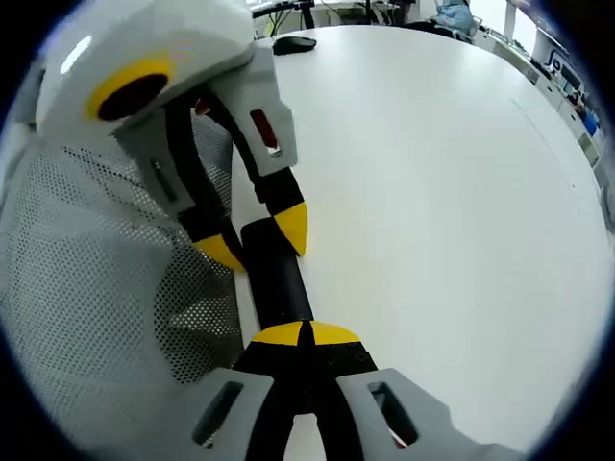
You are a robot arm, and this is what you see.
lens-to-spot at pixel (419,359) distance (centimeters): 11
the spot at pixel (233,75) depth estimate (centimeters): 7
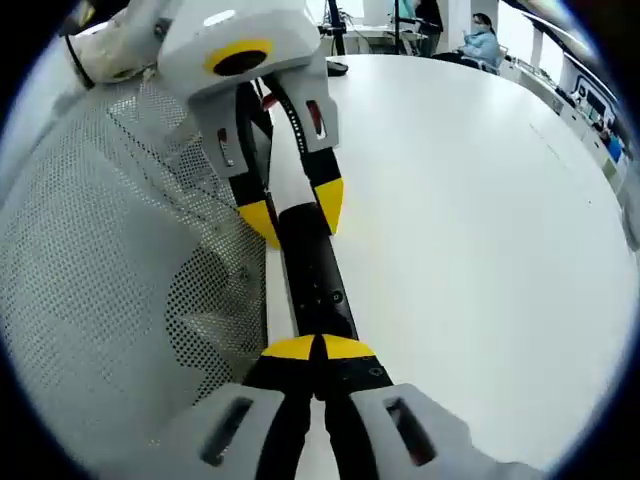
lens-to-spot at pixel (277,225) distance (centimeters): 17
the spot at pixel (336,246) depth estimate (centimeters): 17
